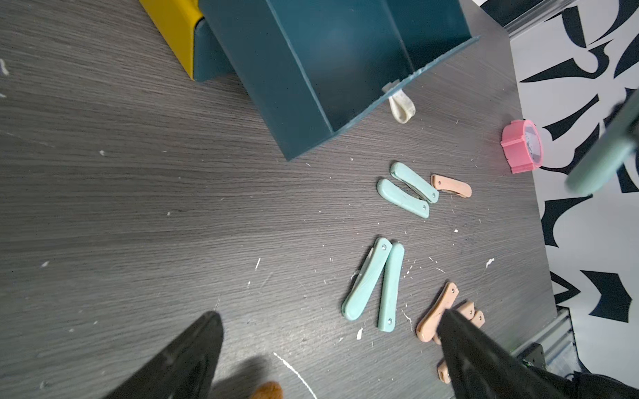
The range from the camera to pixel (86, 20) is 7 in.
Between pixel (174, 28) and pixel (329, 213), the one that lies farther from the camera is pixel (329, 213).
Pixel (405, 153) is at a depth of 13 in.
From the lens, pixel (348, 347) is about 10 in away.
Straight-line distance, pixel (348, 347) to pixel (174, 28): 12 in.
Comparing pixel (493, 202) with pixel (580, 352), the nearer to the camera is pixel (493, 202).
